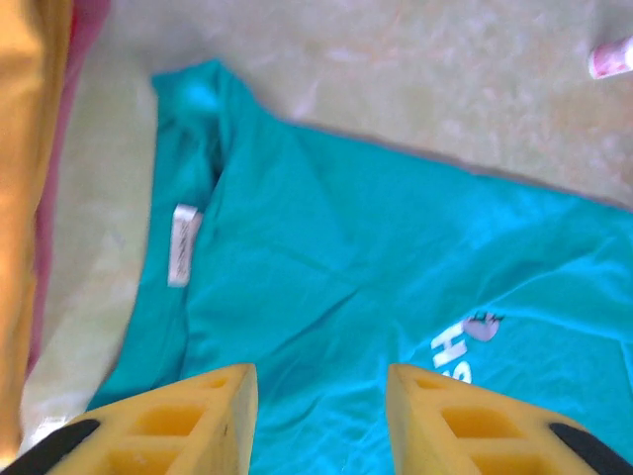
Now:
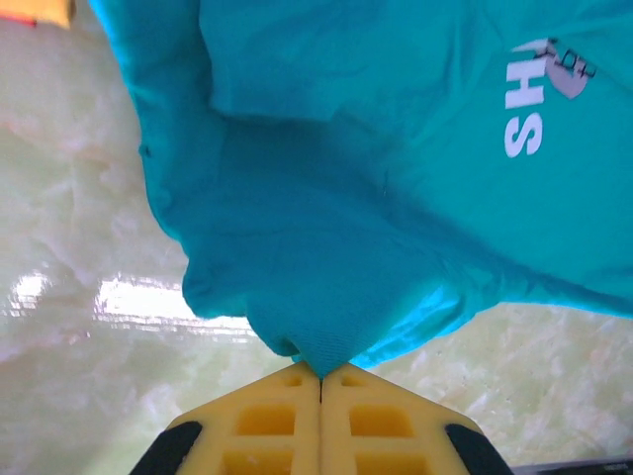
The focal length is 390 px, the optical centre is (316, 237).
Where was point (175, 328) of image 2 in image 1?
out of view
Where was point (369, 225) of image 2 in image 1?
out of view
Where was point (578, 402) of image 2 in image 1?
out of view
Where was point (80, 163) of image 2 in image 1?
out of view
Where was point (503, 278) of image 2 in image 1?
out of view
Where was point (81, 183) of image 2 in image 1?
out of view
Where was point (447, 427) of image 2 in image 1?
on the gripper
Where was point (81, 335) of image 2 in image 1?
out of view
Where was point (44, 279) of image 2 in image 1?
out of view
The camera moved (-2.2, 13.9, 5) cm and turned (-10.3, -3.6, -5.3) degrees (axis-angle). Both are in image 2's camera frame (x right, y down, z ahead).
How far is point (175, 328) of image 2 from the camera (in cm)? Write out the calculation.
Match in image 1: out of view, so can't triangulate
Depth: about 22.1 cm
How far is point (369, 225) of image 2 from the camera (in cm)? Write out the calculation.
Match in image 1: out of view, so can't triangulate
Depth: about 22.2 cm
